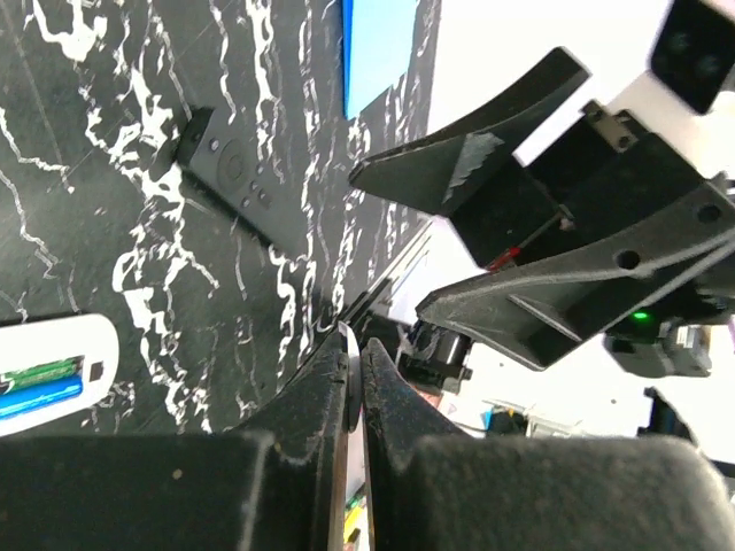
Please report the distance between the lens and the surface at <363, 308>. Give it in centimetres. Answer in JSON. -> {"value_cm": 63.2}
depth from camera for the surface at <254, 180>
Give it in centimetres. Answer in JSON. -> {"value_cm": 31.8}
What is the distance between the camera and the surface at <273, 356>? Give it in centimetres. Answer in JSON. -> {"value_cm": 44.0}
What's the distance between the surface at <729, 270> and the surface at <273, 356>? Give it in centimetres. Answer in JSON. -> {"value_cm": 33.6}
